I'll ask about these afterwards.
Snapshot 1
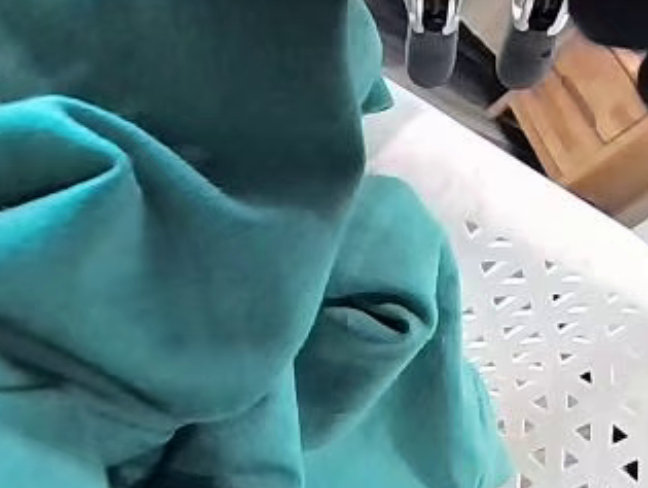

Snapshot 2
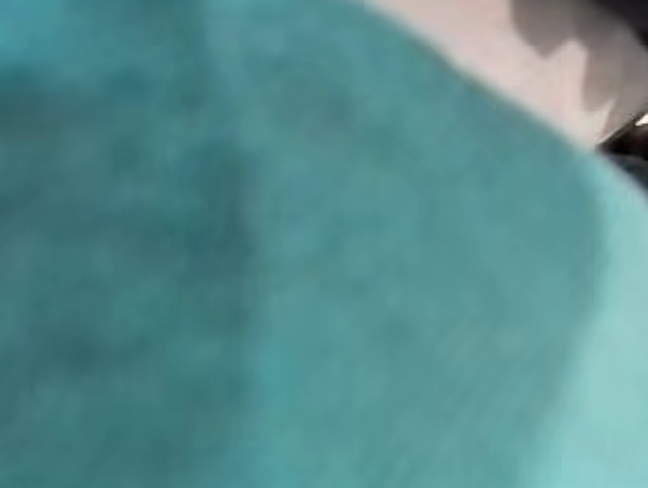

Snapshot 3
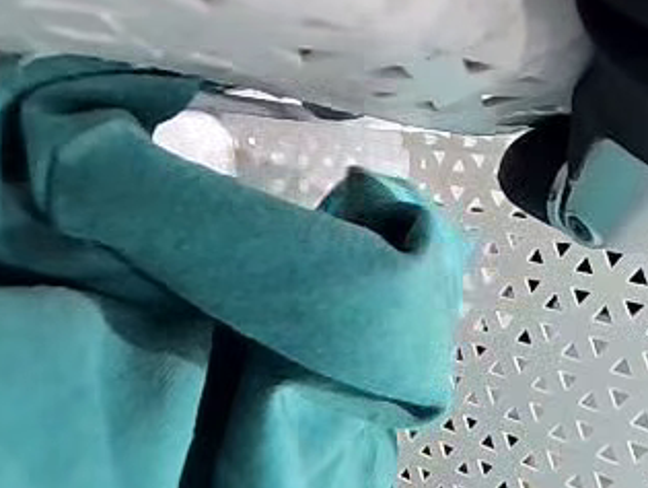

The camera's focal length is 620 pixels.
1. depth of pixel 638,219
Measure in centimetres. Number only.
8.4
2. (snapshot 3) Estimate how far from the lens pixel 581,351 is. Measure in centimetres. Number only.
16.5
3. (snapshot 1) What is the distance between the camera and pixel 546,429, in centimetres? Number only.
24.5
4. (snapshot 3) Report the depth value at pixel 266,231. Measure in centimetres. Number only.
8.7
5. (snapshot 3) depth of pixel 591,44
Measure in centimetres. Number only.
6.8
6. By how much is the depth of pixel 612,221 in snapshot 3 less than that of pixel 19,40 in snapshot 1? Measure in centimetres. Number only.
2.9
